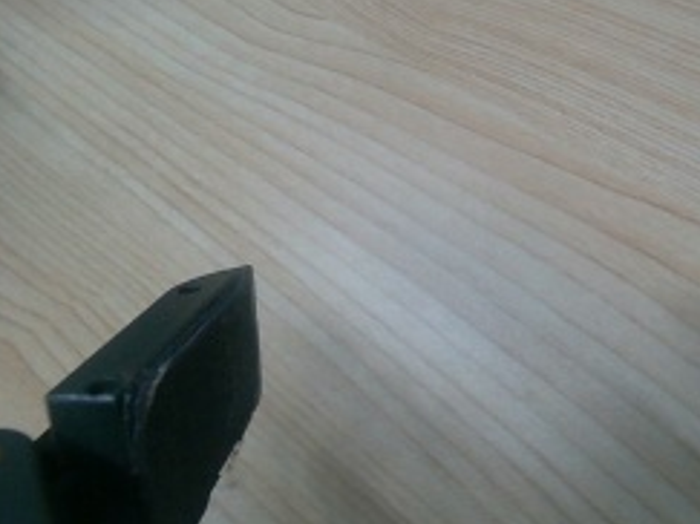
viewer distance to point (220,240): 14.9 centimeters
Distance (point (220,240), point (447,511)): 7.9 centimeters
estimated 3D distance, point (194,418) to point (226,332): 1.4 centimeters
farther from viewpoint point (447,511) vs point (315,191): point (315,191)
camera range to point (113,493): 6.8 centimeters
